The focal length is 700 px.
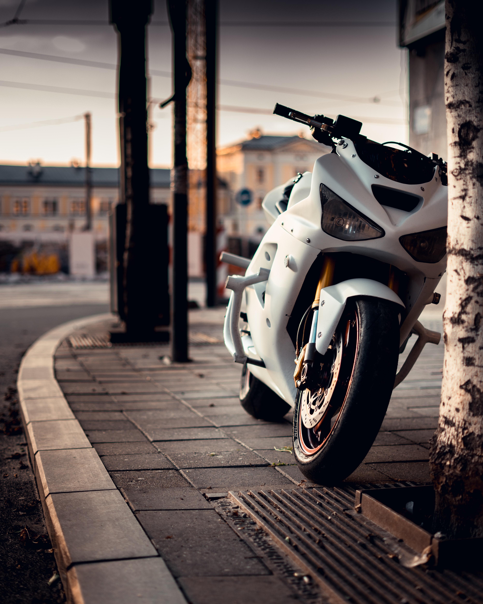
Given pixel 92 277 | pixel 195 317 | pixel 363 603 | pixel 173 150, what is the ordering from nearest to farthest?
pixel 363 603, pixel 173 150, pixel 195 317, pixel 92 277

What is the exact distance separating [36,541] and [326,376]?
132cm

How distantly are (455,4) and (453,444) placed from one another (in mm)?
1469

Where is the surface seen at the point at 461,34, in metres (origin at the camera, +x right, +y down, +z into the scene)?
(0.73, -0.89, 2.34)

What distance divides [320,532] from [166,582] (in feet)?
2.04

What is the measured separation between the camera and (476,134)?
7.50ft

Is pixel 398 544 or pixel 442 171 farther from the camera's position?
pixel 442 171

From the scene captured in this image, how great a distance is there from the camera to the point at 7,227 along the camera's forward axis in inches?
3110

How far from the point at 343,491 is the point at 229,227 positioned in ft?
254

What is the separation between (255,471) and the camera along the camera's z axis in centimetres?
326

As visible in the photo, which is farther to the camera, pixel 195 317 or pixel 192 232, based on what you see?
pixel 192 232

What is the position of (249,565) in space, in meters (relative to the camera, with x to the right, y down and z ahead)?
(0.03, 0.83, 2.23)

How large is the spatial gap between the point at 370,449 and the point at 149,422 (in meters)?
1.50

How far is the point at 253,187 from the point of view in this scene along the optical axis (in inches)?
3140

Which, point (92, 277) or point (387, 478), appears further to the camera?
point (92, 277)

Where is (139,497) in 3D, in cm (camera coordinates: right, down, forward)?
(-42, 80, 288)

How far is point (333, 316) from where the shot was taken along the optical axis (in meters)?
2.82

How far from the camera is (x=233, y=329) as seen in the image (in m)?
3.93

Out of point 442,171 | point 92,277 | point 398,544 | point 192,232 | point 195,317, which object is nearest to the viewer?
point 398,544

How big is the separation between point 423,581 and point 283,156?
79709 millimetres

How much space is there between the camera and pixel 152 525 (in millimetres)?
2568

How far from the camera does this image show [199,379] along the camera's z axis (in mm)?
5863

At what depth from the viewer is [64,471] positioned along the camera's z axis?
3.15 meters
